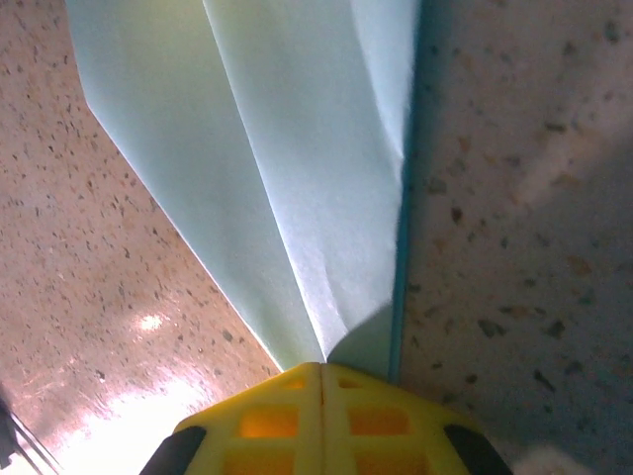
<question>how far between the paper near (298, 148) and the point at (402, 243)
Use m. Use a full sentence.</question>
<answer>The estimated distance from the point at (402, 243) to the paper near (298, 148) is 0.026 m.</answer>
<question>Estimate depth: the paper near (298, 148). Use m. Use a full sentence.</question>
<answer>The z-distance from the camera to the paper near (298, 148) is 0.073 m.</answer>
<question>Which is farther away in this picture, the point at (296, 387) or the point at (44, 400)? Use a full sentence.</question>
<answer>Between the point at (296, 387) and the point at (44, 400), the one lying at greater depth is the point at (44, 400).</answer>
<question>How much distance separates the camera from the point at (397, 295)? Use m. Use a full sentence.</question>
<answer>Seen from the camera, the point at (397, 295) lies at a depth of 0.074 m.</answer>
